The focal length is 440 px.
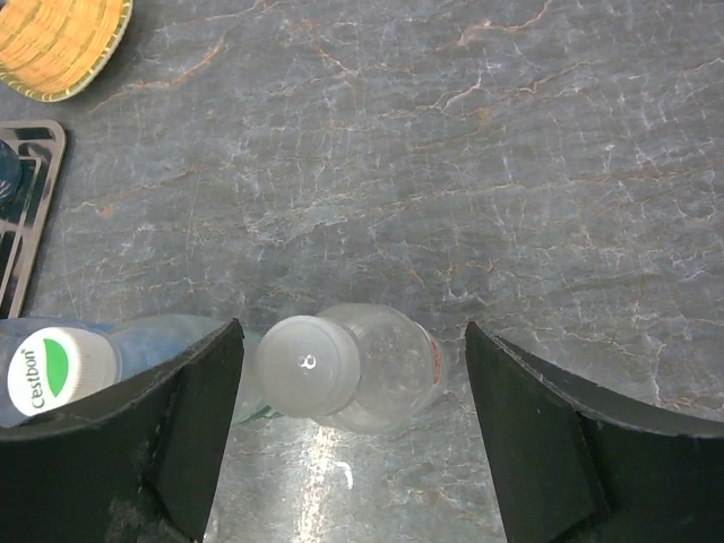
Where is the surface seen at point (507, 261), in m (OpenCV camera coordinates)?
(0.117, -0.008, 0.350)

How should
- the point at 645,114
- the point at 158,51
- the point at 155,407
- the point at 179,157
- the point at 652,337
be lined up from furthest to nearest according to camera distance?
the point at 158,51, the point at 179,157, the point at 645,114, the point at 652,337, the point at 155,407

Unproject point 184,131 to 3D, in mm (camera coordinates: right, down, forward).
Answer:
(-182, -146, 457)

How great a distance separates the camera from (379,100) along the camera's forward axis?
41.1 centimetres

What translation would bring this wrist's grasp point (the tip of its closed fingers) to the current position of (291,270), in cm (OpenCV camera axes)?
(-5.9, -2.2, 24.3)

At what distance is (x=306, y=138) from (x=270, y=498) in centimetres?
31.6

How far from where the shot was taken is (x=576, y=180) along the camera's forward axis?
1.154ft

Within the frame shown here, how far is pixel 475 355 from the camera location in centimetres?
13.6

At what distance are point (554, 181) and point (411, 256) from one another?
13.0 centimetres

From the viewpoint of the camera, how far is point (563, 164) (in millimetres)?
357

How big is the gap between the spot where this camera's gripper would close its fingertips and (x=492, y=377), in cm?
4.9

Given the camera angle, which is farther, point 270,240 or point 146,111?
point 146,111

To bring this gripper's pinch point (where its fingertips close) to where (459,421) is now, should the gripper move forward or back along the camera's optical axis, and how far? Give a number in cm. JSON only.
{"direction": "forward", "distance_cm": 18.2}

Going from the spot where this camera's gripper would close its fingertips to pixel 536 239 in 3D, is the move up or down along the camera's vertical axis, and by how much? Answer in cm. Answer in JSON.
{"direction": "up", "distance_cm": 4.7}

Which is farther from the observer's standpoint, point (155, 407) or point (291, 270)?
point (291, 270)

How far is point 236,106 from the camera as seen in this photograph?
449mm

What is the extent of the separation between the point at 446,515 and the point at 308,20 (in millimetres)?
471

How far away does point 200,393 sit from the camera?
0.355 ft

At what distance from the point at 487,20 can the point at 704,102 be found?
192 millimetres

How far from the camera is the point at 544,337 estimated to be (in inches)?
13.00

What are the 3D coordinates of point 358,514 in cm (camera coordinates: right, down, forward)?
(-0.1, 18.3, 33.2)

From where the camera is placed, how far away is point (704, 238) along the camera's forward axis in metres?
0.320

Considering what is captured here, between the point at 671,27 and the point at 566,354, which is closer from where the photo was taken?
the point at 566,354

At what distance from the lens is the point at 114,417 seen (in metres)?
0.075

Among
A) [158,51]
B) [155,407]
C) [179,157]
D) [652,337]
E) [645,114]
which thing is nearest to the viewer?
[155,407]

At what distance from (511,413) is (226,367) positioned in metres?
0.079

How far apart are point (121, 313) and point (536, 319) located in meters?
0.375
